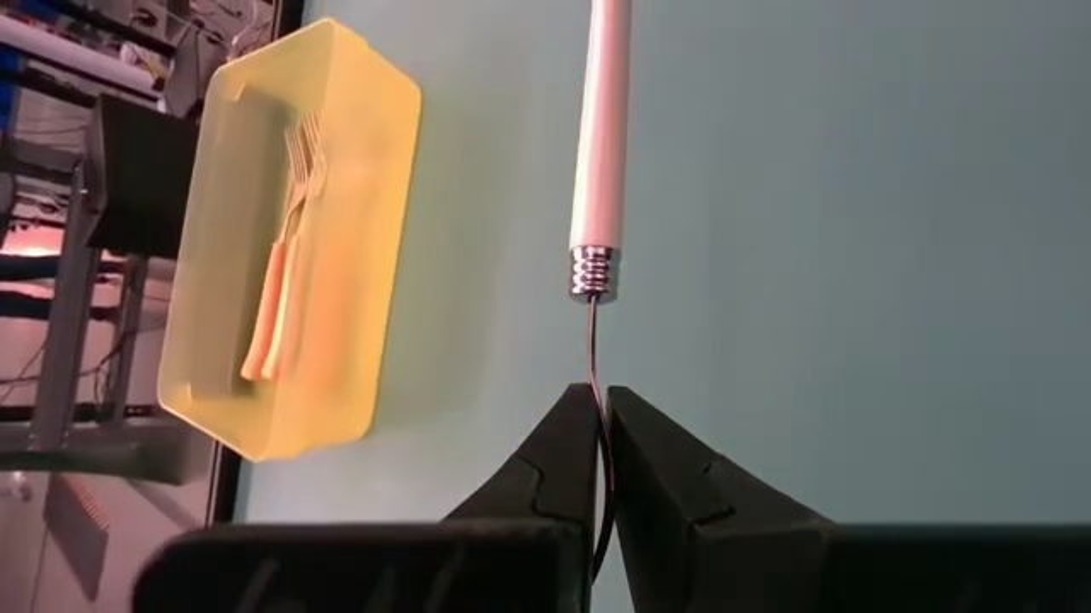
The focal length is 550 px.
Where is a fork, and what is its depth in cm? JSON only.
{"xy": [263, 341], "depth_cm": 41.9}
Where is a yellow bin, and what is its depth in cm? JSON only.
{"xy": [229, 235], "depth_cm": 42.1}
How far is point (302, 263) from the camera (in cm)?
29.4
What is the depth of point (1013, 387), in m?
0.16
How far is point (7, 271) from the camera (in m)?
2.30
